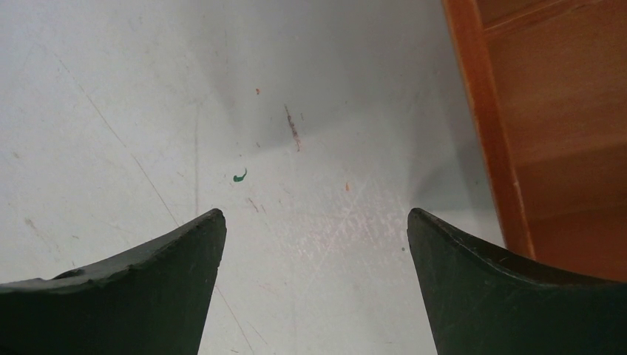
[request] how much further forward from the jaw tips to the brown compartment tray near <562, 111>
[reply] That'd be 1.2 centimetres.
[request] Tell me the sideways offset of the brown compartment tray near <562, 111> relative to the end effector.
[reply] Something like 9.2 centimetres to the right.
